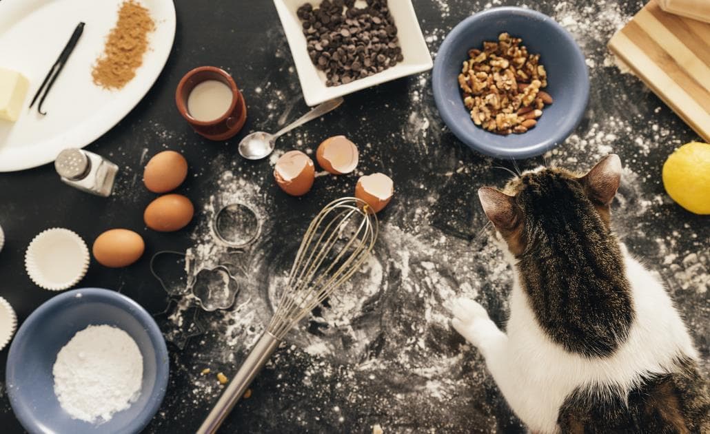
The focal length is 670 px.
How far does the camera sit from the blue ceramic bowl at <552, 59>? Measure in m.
That's 0.717 meters.
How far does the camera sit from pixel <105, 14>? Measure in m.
That's 0.757 meters.
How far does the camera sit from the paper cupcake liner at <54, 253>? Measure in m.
That's 0.734 meters.
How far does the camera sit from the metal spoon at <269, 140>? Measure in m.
That's 0.748 meters.
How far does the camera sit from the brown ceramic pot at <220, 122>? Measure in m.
That's 0.705 meters.
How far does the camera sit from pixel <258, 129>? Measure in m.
That's 0.756 meters.
